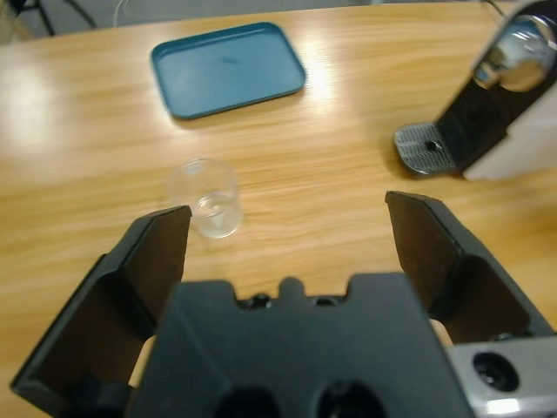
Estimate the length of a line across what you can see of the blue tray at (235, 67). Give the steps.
Real size: about 23.8 cm
Edges: (159, 85), (294, 51)
Apparent size = sqrt((294 - 159)^2 + (85 - 51)^2) = 139 px
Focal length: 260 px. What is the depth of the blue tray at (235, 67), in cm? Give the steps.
Depth = focal length * real size / apparent size = 260 * 23.8 / 139 = 44.5 cm
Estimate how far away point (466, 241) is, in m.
0.08
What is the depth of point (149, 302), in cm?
8.6
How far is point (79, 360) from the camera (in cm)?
6.2
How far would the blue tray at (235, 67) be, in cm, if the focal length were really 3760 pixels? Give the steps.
Depth = focal length * real size / apparent size = 3760 * 23.8 / 139 = 643.8 cm
